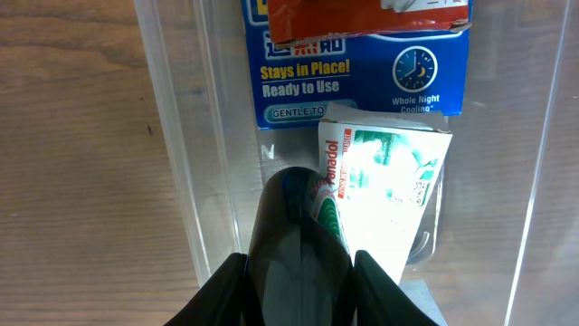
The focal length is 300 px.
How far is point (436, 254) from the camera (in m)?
0.205
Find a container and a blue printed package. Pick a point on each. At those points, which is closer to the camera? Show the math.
Container: at (499, 273), depth ≈ 20.9 cm
Blue printed package: at (393, 72), depth ≈ 13.3 cm
Compare the depths: 13.3 < 20.9
Closer to the camera: blue printed package
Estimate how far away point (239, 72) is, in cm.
16.8
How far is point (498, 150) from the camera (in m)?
0.180
